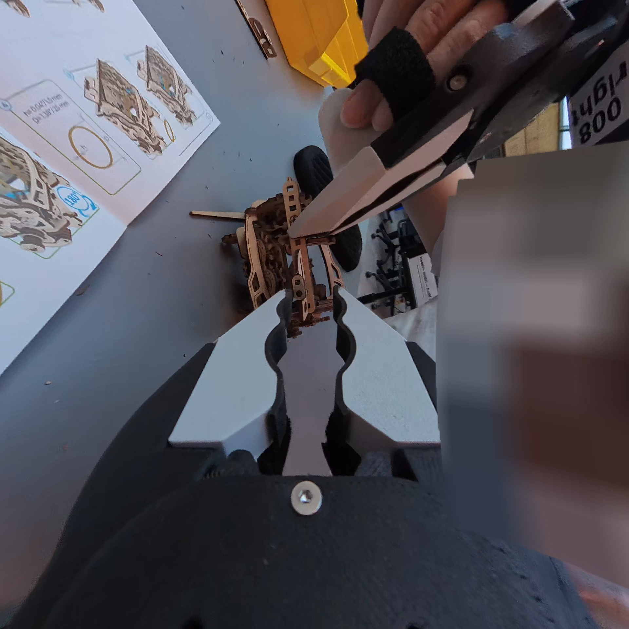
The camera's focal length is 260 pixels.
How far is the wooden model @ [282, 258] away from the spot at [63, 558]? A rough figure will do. Approximately 15 cm.
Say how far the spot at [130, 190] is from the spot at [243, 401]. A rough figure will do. Approximately 14 cm.
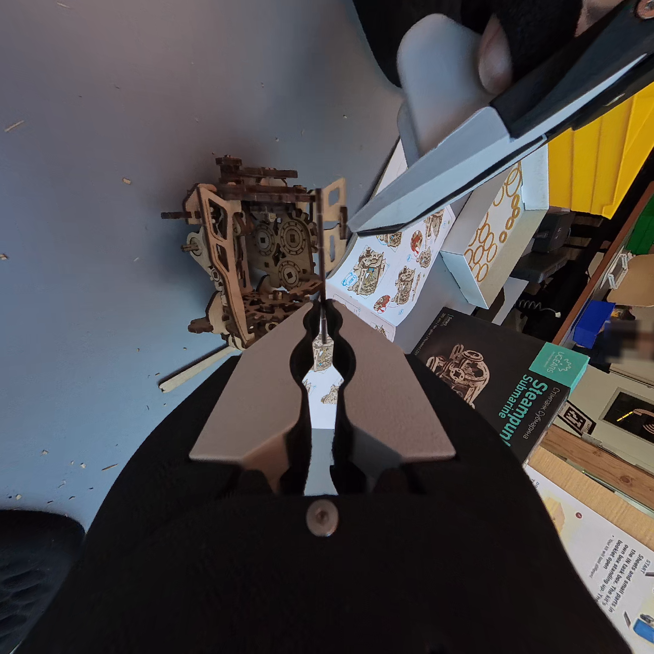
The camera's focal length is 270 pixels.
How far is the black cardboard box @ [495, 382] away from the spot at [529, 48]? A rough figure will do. Approximately 31 cm.
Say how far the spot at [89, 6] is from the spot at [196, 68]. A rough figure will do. Approximately 4 cm.
